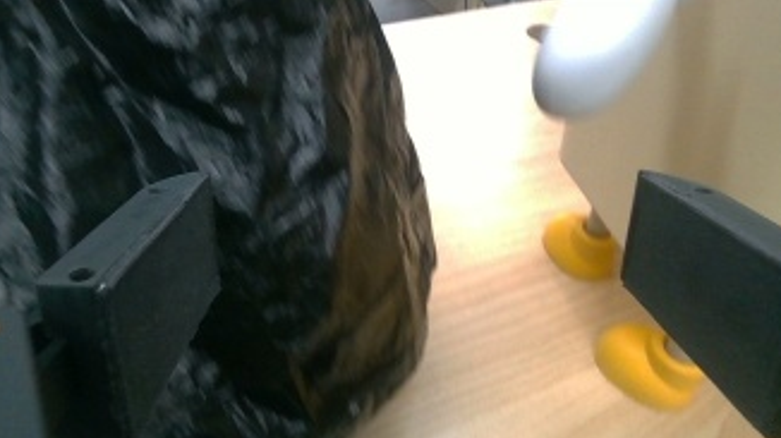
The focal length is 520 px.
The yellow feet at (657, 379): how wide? 27 millimeters
